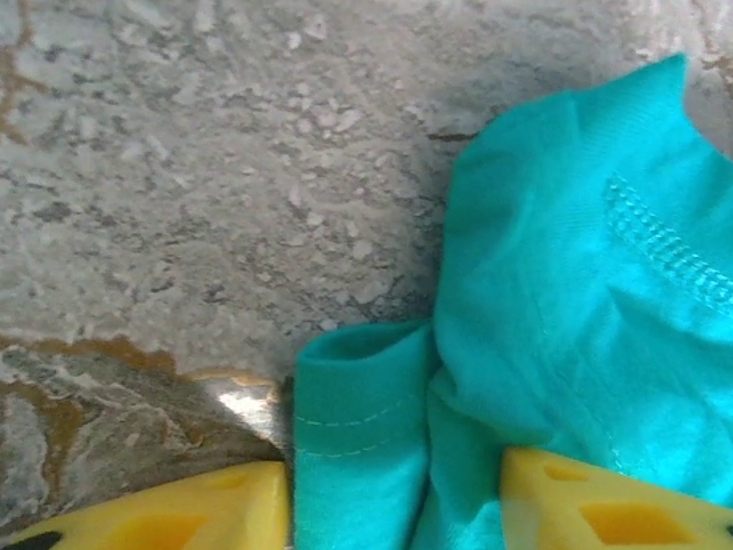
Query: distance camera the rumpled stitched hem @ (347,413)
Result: 7.9 cm
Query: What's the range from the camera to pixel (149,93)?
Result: 6.2 cm
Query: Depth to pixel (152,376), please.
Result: 7.4 cm
